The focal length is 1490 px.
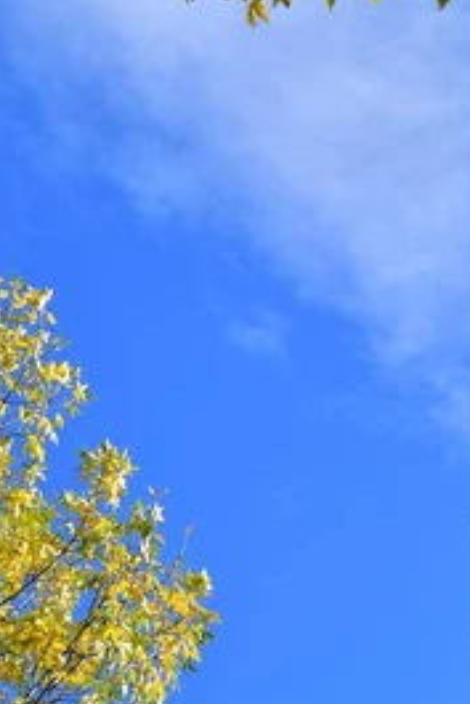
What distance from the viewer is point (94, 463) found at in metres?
8.99

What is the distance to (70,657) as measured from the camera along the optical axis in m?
8.35

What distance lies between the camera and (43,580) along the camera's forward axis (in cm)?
853

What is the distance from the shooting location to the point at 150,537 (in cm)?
870

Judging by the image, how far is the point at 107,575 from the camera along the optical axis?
8559 millimetres

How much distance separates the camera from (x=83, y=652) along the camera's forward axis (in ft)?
27.3

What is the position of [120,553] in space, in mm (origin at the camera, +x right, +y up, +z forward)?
(-660, -1165, 8596)

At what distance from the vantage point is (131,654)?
8.50m

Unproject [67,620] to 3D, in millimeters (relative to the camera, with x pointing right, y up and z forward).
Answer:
(-933, -1494, 8304)

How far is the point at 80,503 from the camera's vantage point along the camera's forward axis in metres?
8.76

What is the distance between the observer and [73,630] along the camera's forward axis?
8297 mm

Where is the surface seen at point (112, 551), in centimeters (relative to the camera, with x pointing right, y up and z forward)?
(-71, -115, 860)
